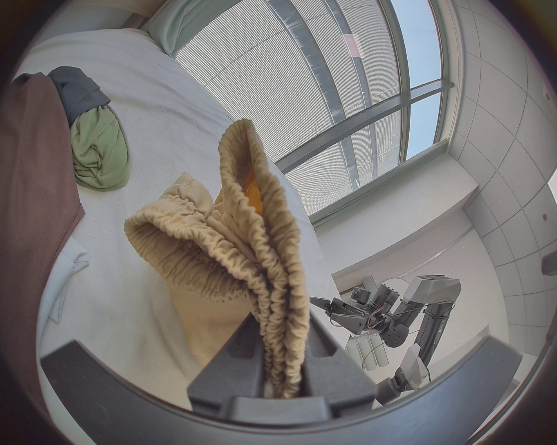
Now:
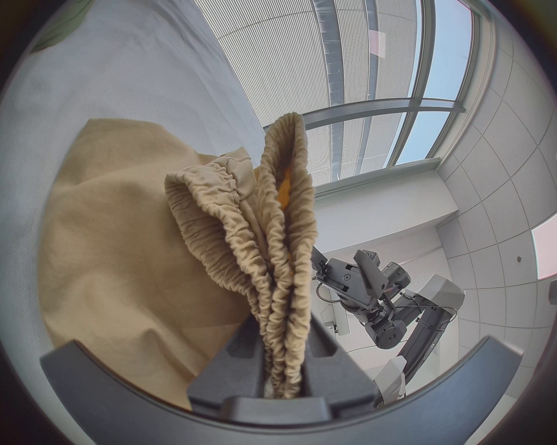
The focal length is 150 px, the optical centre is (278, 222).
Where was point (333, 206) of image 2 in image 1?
[358, 214]
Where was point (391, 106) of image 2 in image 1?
[386, 108]
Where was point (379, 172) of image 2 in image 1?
[394, 171]
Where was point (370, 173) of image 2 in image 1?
[386, 174]
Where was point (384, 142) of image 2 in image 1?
[391, 140]
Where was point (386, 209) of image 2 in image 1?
[410, 205]
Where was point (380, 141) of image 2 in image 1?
[387, 141]
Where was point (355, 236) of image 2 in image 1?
[385, 239]
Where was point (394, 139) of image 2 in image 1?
[400, 135]
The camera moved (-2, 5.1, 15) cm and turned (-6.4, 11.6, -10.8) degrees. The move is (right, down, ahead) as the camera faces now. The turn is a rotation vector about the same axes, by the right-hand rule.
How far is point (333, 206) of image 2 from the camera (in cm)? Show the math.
In image 1: (358, 214)
Lens distortion: too large to triangulate
Estimated depth ≈ 197.8 cm
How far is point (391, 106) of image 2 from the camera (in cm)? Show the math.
In image 1: (386, 108)
Lens distortion: too large to triangulate
Estimated depth ≈ 96.9 cm
